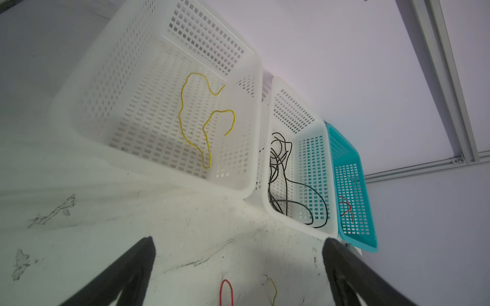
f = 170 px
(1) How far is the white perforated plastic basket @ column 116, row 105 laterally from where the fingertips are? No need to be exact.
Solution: left by 20 centimetres
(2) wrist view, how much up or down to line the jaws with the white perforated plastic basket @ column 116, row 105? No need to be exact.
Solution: up by 2 centimetres
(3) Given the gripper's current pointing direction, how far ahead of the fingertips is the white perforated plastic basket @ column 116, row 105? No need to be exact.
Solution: about 22 centimetres
